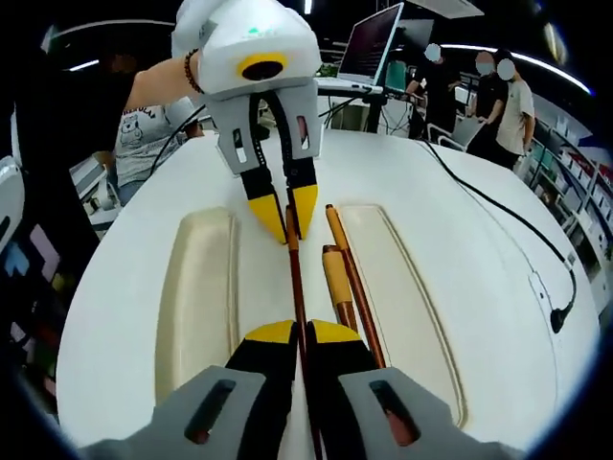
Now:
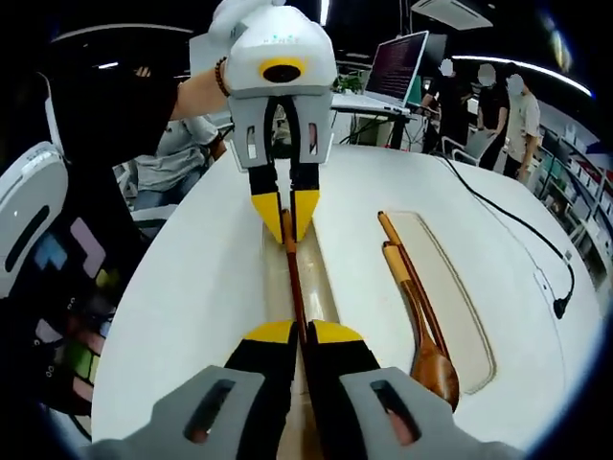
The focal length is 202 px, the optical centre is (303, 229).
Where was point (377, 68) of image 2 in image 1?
[352, 48]
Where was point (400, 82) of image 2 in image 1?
[372, 59]
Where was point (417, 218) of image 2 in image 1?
[379, 211]
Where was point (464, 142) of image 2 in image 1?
[451, 129]
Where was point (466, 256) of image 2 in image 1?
[445, 261]
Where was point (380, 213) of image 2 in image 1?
[329, 206]
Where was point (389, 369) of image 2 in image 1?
on the gripper
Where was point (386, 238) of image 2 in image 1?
[331, 239]
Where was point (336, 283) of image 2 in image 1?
[251, 302]
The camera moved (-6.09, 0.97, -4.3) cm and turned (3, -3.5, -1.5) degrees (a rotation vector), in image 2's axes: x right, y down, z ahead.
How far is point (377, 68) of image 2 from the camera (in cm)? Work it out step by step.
Match in image 1: (352, 48)
Lens distortion: too large to triangulate
Depth by eye: about 50.1 cm
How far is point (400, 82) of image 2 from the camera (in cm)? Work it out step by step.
Match in image 1: (372, 59)
Lens distortion: too large to triangulate
Depth by eye: about 37.1 cm
